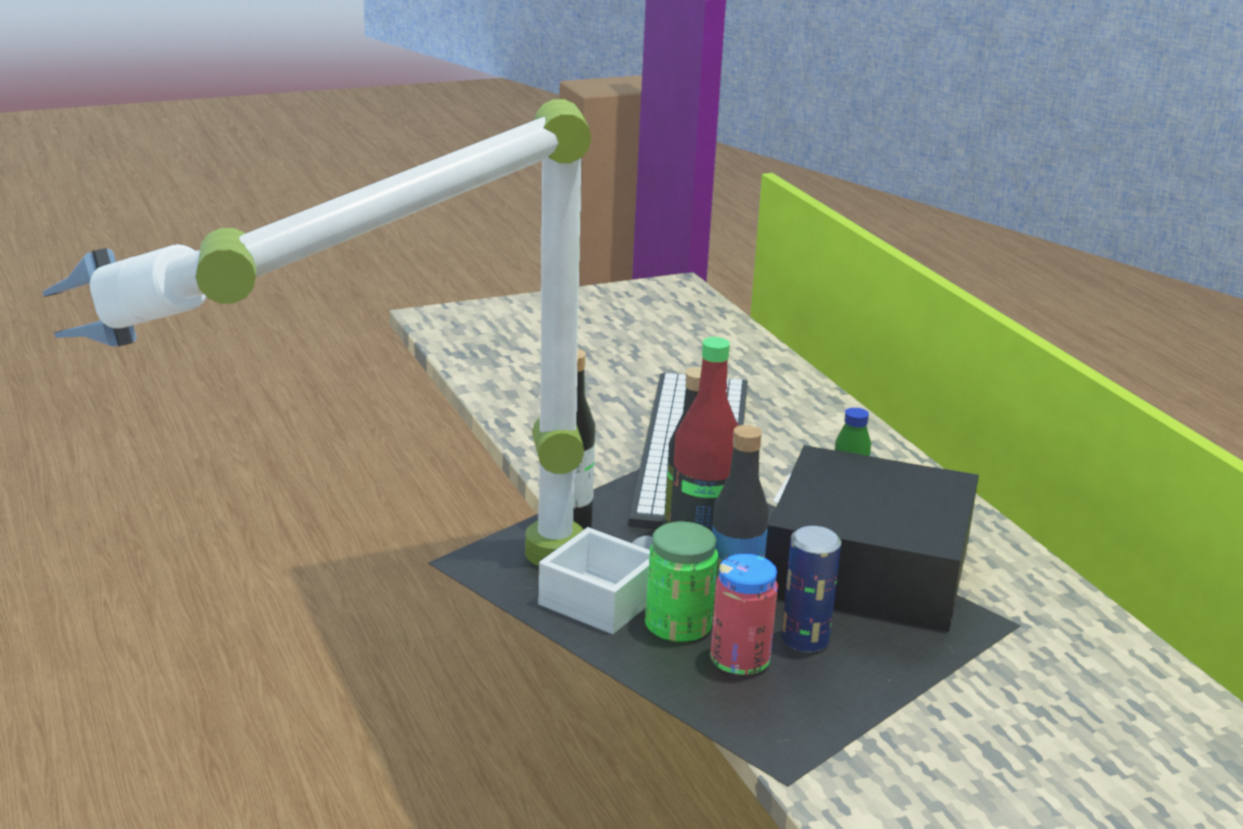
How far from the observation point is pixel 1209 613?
6.276 feet

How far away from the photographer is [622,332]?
2.53 metres

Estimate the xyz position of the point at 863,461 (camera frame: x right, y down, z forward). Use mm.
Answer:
(296, 58, 1956)

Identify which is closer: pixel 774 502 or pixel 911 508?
pixel 911 508

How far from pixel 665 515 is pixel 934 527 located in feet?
1.04

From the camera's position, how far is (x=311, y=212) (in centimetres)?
150.7

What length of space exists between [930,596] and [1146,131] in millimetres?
3191

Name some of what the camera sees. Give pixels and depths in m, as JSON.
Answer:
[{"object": "can", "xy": [810, 588], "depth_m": 1.708}, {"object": "bin", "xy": [589, 593], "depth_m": 1.764}]

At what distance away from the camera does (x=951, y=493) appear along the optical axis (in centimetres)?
189.2

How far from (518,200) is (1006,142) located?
4.983 ft

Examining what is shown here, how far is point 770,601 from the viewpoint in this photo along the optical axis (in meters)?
1.67

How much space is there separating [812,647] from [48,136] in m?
4.44

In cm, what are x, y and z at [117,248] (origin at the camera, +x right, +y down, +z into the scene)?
(-142.2, -46.7, 451.6)

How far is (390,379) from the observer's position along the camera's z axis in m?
3.82

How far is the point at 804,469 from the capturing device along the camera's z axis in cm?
193.2

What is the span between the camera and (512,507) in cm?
329.4

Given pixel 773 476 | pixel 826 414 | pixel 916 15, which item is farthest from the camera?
pixel 916 15

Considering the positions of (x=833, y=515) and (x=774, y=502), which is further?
(x=774, y=502)
